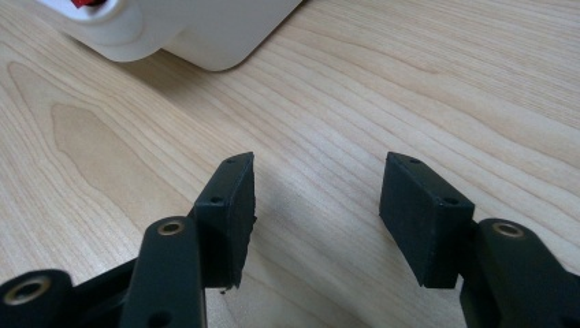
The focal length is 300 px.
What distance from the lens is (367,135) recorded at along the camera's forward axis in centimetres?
12.6

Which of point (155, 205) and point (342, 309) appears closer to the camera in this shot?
point (342, 309)

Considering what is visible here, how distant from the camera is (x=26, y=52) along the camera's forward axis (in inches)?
7.24

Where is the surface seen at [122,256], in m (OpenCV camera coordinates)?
(-0.062, 0.034, 0.110)

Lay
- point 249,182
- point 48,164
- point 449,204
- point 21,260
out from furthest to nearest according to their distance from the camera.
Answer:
1. point 48,164
2. point 21,260
3. point 249,182
4. point 449,204

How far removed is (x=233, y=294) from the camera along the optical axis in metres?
0.099

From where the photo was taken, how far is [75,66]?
0.172m

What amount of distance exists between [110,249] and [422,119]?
0.136 m

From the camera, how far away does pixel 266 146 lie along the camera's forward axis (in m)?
0.129

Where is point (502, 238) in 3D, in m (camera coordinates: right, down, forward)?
(0.044, 0.015, 0.060)

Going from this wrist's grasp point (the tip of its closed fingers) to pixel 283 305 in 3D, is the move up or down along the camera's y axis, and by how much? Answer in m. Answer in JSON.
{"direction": "down", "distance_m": 0.039}

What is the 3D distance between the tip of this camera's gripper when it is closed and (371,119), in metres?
0.042

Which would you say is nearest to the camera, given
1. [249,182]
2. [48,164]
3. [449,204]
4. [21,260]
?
[449,204]

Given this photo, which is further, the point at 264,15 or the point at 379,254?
the point at 264,15

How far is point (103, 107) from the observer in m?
0.152

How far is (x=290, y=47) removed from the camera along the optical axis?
161 millimetres

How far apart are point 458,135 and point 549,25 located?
0.297 feet

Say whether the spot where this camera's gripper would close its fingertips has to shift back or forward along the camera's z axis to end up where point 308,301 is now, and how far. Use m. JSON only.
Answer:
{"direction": "back", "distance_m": 0.017}

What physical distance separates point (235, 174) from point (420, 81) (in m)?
0.105

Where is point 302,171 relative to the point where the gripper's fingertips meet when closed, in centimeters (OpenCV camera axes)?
(-0.3, -0.3, 0.8)

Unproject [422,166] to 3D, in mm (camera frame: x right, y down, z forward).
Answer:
(37, 1, 83)

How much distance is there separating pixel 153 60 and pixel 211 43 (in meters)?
0.056

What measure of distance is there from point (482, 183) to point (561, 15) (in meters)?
0.117

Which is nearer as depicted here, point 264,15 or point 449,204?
point 449,204

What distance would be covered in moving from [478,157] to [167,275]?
0.117 meters

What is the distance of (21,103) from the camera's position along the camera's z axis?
160 millimetres

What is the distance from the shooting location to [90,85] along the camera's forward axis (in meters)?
0.162
